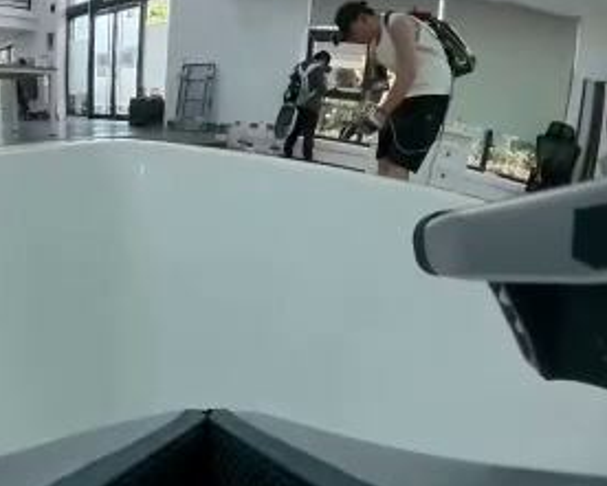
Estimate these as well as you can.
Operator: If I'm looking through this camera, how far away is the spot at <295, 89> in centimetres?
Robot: 382.7
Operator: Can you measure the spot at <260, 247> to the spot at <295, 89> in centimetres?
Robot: 387.4
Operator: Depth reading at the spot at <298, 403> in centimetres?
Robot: 44.0
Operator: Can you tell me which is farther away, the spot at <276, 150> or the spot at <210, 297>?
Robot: spot at <276, 150>
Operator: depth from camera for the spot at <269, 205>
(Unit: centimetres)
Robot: 40.2
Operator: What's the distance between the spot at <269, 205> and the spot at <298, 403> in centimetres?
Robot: 27.3
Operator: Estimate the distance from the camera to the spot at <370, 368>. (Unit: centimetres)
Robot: 41.3
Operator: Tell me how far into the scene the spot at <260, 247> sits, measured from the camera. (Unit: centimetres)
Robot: 41.2
